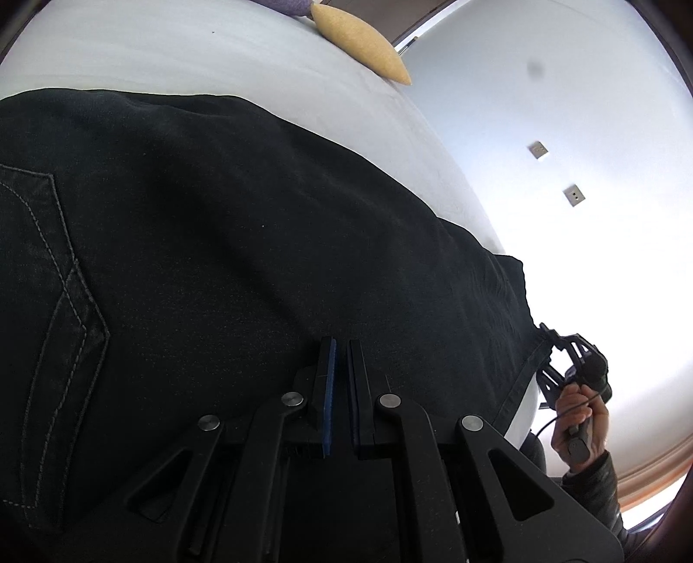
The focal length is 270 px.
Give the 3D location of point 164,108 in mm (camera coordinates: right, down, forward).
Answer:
(-108, -104, 111)

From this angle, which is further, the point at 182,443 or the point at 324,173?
the point at 324,173

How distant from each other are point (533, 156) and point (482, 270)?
1.66 metres

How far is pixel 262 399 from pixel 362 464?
0.190 feet

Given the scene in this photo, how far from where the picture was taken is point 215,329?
9.7cm

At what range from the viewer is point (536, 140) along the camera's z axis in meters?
1.25

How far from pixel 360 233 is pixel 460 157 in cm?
188.8

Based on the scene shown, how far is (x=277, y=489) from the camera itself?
0.148 feet

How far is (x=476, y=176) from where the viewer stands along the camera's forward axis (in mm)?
1543

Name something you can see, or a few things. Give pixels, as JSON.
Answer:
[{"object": "yellow pillow", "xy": [360, 39]}, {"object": "white bed", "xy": [208, 56]}]

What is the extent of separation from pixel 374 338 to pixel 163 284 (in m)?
0.11

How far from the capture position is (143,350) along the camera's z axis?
7.5cm

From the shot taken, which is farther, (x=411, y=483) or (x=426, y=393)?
(x=426, y=393)

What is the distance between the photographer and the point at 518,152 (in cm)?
134.3

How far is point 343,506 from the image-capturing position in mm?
89

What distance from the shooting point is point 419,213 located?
0.782ft

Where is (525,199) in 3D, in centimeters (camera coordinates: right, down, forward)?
(114.2, -49.8, 132.5)

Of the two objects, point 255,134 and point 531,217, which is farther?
point 531,217
